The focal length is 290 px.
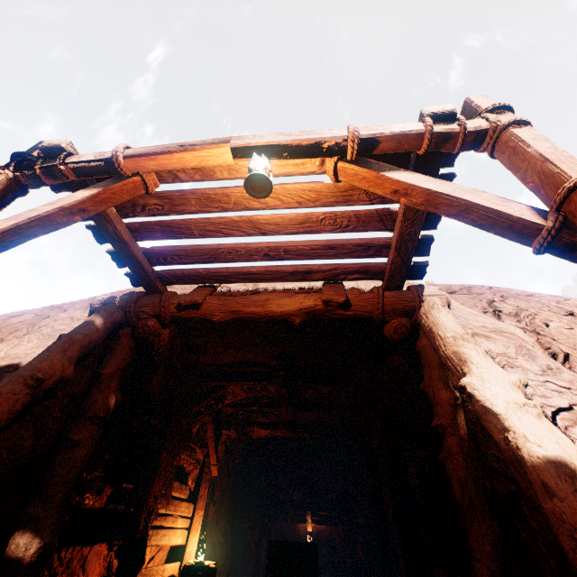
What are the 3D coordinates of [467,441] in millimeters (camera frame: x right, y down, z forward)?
(1959, 1673, 3158)

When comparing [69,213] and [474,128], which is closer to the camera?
[474,128]

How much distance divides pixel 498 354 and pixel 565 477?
57.3 inches

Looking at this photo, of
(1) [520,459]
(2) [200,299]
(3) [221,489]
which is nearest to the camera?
(1) [520,459]

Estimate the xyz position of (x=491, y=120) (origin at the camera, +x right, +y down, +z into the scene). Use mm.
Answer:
(1676, -1386, 2379)

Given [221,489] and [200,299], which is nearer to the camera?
[200,299]

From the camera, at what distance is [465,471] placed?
2.97 meters

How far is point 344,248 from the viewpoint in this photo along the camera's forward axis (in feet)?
12.9

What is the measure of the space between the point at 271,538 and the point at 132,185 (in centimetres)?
1886

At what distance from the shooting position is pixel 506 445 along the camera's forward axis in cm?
218

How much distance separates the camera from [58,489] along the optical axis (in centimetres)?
327

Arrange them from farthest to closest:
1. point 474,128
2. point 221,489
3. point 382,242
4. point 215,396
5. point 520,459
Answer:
point 221,489, point 215,396, point 382,242, point 474,128, point 520,459

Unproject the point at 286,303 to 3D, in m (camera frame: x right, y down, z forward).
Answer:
(-0.03, 0.22, 4.29)

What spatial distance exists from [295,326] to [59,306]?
5340 mm

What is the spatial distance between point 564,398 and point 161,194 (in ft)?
14.8

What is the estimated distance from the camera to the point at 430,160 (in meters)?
2.84

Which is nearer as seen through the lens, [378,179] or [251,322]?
[378,179]

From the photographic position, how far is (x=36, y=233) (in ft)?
8.73

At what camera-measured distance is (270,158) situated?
2.71 m

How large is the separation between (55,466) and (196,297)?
100 inches

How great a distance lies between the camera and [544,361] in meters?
3.03

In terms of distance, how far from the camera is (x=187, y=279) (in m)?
4.58

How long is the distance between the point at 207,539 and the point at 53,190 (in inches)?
400
